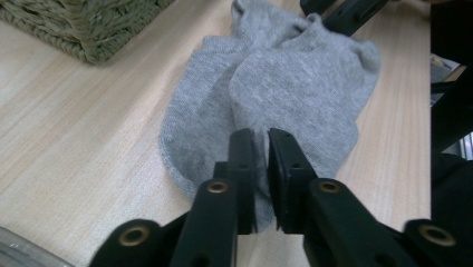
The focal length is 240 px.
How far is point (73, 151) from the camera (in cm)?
10.9
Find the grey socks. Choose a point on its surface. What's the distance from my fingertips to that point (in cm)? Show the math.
Where the fingertips would meet: pixel (258, 147), depth: about 11.2 cm
Grey socks: pixel (290, 83), depth: about 12.0 cm
Ahead = object depth - fingertip depth = 12.0 - 11.2 = 0.8 cm
Right of the fingertips: about 1.7 cm
Down from the fingertips: about -3.1 cm
Straight-line distance = sqrt(ahead^2 + right^2 + down^2) = sqrt(0.8^2 + 1.7^2 + (-3.1)^2) = 3.6 cm
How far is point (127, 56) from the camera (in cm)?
13.9
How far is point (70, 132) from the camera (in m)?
0.112
